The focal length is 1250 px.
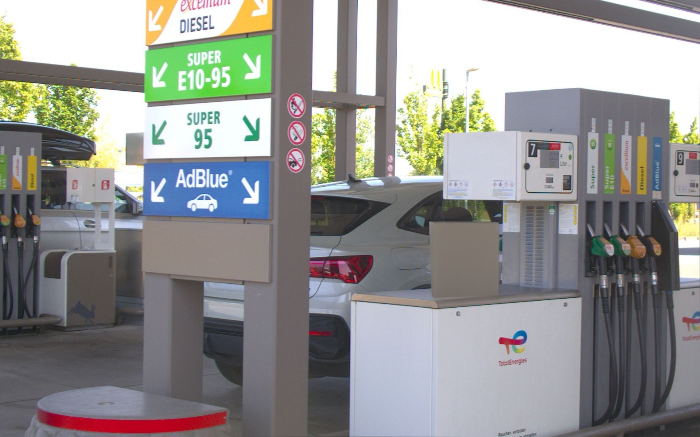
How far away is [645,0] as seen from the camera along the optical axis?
690 centimetres

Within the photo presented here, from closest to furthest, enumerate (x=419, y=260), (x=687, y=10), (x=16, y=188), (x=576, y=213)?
(x=576, y=213)
(x=687, y=10)
(x=419, y=260)
(x=16, y=188)

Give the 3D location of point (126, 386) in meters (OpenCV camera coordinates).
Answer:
(-1.66, 1.29, 9.38)

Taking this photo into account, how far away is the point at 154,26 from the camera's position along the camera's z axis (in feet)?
18.0

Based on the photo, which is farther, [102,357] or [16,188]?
[16,188]

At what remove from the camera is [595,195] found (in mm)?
6808

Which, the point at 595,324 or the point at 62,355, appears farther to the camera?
the point at 62,355

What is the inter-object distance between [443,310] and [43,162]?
7.29 meters

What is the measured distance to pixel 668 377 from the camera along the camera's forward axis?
290 inches

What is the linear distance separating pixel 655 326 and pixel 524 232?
94 cm

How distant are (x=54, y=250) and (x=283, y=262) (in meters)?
9.68

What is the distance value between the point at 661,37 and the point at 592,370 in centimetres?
271

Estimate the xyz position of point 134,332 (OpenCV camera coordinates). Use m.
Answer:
(-2.15, 1.19, 12.59)

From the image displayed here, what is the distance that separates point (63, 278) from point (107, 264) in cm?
47

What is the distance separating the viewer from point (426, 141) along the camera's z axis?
40160 mm

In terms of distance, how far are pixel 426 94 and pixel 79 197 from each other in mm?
28301

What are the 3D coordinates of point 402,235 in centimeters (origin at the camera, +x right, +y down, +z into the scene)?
(35, 13, 806)

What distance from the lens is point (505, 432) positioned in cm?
627

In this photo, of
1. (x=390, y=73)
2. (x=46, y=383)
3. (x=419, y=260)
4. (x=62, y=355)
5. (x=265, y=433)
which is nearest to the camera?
(x=265, y=433)

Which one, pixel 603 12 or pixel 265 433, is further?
pixel 603 12

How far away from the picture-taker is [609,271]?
6869mm

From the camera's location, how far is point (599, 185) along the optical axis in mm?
6795

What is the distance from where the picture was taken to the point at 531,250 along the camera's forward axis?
7.02 meters
